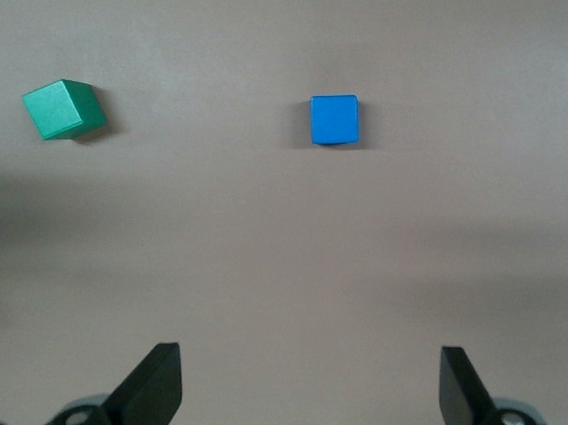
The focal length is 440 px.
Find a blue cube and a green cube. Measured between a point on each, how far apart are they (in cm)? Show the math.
Blue cube: at (333, 119), depth: about 46.5 cm
Green cube: at (63, 110), depth: about 45.5 cm
Gap across the image: about 28.0 cm
Depth gap = 46.5 - 45.5 = 1.0 cm
Straight-line distance = sqrt(gap across the image^2 + depth gap^2) = sqrt(28.0^2 + 1.0^2) = 28.0 cm
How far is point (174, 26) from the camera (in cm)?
49.6
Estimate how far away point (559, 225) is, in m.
0.540
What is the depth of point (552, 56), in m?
0.512
